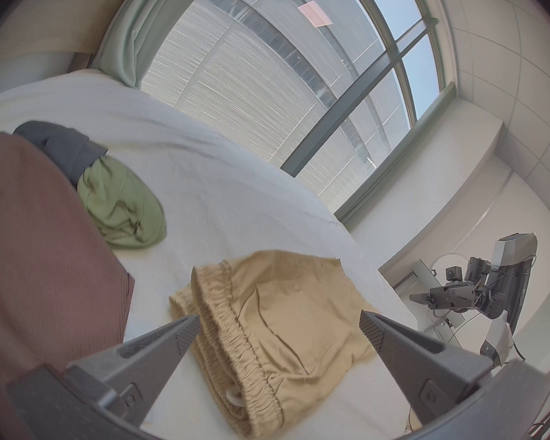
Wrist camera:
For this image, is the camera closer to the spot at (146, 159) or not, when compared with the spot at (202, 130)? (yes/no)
yes
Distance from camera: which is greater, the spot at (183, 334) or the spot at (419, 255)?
spot at (419, 255)
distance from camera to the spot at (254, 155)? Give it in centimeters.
107.0
